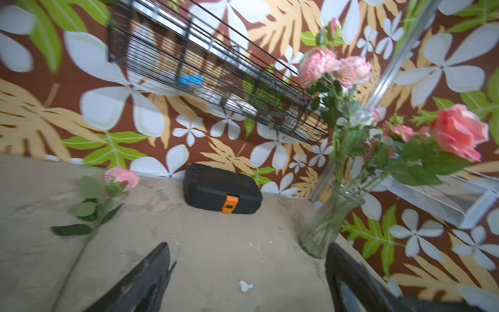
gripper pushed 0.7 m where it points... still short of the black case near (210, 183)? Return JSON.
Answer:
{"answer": false}
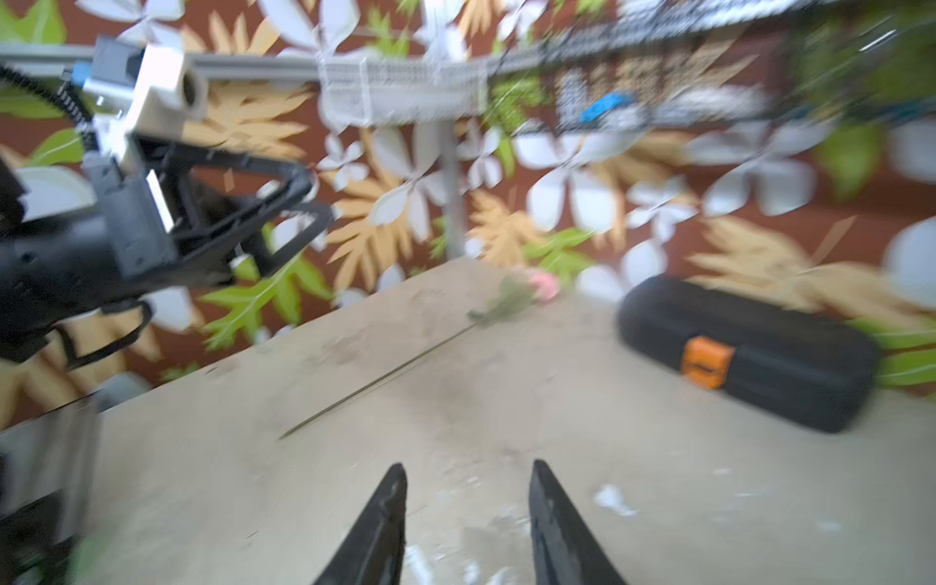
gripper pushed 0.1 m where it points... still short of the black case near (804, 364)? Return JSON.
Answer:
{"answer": true}
